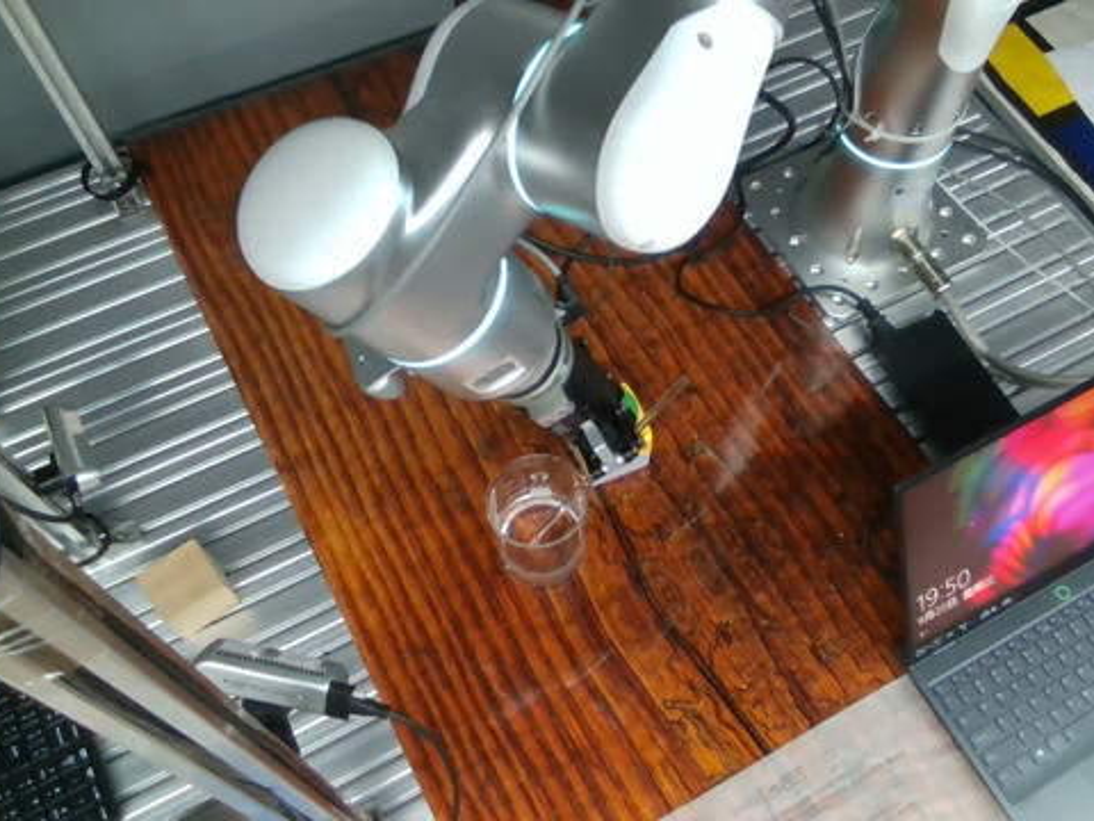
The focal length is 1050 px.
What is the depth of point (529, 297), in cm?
65.2
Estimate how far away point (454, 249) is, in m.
0.561
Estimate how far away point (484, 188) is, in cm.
54.0
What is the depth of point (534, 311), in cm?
65.6
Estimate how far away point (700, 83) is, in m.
0.496
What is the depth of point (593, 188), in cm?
50.2
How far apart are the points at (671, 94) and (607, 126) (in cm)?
3.3
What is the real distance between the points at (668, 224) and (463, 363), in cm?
17.7
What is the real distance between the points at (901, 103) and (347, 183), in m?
0.674
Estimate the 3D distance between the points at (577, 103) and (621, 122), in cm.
2.7
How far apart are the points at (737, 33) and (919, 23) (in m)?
0.502
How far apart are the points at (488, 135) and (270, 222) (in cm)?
11.5
